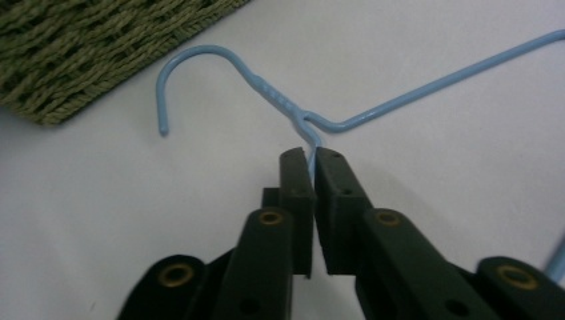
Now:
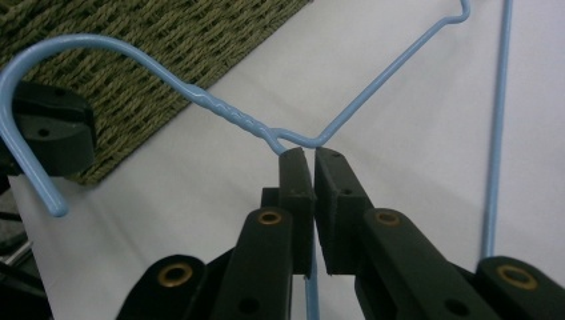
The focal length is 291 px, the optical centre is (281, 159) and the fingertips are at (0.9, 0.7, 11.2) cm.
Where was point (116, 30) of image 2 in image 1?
out of view
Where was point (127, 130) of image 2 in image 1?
[108, 57]
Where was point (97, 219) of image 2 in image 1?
[58, 172]
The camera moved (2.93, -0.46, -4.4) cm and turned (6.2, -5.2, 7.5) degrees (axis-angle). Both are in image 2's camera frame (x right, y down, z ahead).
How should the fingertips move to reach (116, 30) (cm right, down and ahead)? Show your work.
Match in image 1: out of view, so can't triangulate
Depth ≈ 17.1 cm
Right of the camera ≈ -9.8 cm
Down from the camera ≈ -7.7 cm
From the fingertips = (right, down, depth) - fingertips = (-9.8, -7.7, 17.1) - (0.9, 0.7, 11.2) = (-10.7, -8.4, 5.9) cm
Between the fingers? no
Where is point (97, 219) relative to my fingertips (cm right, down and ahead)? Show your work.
Match in image 1: (58, 172)
Lens distortion: small
Corrected for the turn = (58, 172) rotated by (-6.2, 5.2, -7.5) degrees = (100, 228)
Disparity in y = 228 - 219 = 9 px, too small to triangulate
Depth ≈ 20.0 cm
Right of the camera ≈ -12.8 cm
Down from the camera ≈ 4.2 cm
From the fingertips = (right, down, depth) - fingertips = (-12.8, 4.2, 20.0) - (0.9, 0.7, 11.2) = (-13.7, 3.5, 8.8) cm
Between the fingers? no
